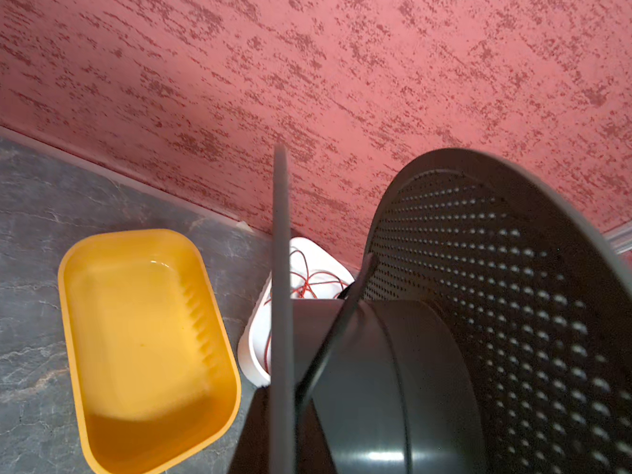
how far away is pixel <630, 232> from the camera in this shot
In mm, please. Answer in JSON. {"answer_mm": 684}
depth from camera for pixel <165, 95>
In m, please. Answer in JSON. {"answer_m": 0.400}
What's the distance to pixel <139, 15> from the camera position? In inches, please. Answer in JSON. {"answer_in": 12.8}
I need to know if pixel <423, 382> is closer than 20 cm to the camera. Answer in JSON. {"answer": true}
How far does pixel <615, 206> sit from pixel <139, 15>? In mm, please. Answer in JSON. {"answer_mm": 814}
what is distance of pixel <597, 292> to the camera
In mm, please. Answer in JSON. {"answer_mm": 72}
